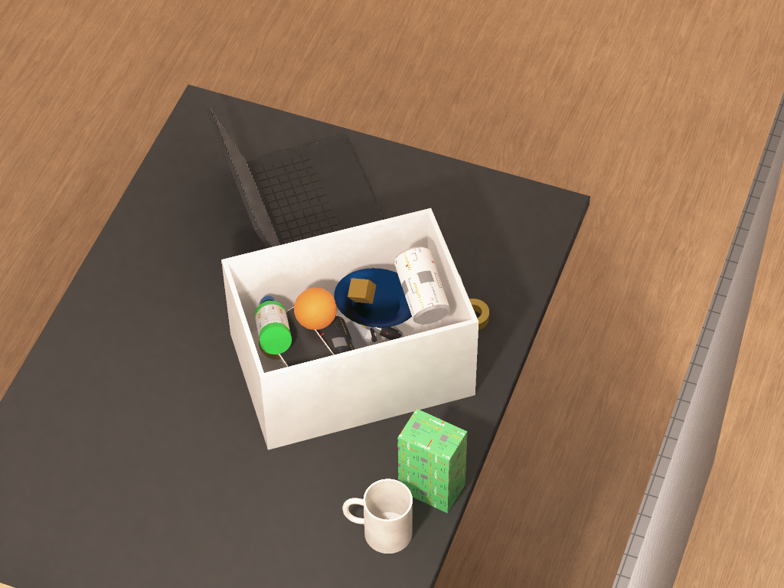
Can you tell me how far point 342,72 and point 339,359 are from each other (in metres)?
1.883

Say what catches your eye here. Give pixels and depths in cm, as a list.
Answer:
- can (422, 285): 336.7 cm
- mug (385, 515): 334.3 cm

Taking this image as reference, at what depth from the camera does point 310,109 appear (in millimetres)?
4962

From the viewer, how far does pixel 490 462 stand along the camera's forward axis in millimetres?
4333

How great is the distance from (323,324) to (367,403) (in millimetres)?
156

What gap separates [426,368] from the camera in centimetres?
338.1

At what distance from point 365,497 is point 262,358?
41.1cm

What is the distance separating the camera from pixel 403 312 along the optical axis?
342.0cm

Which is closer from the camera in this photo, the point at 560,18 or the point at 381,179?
the point at 381,179

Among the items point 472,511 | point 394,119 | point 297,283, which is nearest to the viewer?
point 297,283

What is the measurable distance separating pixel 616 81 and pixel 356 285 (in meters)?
1.801

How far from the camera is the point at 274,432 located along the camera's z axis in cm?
339.3

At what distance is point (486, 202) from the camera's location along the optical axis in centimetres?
375.9

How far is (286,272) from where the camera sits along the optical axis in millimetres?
3471

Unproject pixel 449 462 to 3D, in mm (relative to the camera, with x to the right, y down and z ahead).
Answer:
(94, 274, 3222)

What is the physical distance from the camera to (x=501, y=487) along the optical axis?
169.07 inches

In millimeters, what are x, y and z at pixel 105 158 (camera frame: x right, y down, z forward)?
(-708, -335, 4869)

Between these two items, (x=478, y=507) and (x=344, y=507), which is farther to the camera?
(x=478, y=507)
